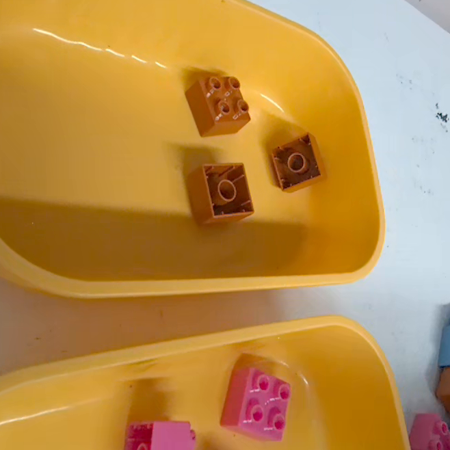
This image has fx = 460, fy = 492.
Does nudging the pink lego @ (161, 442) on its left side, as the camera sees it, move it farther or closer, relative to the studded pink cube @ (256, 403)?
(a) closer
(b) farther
a

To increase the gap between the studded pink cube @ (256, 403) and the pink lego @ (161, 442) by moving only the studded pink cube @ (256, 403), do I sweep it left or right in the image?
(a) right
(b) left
a

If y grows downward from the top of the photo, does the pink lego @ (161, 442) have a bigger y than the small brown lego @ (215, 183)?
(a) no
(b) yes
b

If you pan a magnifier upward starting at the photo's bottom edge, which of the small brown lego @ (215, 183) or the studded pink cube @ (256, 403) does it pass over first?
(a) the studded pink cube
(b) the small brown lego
a

